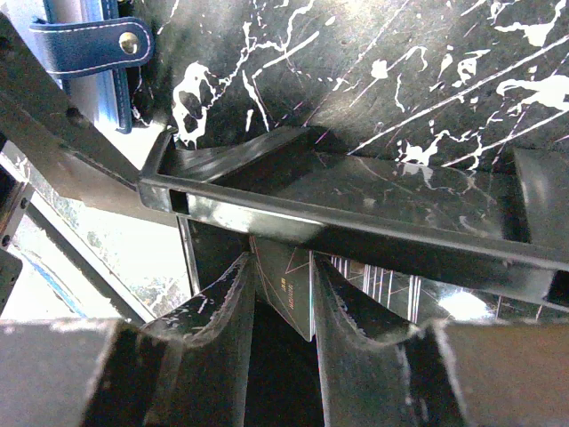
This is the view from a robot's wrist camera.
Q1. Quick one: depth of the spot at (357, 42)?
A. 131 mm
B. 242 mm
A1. A.

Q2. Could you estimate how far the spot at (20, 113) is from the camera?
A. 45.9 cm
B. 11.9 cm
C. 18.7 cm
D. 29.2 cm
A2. B.

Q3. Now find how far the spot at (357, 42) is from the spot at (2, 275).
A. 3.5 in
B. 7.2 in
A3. B.

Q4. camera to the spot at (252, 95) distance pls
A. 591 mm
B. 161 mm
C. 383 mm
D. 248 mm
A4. B.

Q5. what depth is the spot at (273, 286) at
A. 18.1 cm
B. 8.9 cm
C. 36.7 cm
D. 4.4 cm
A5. A.

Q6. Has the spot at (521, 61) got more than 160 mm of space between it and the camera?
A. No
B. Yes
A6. A.

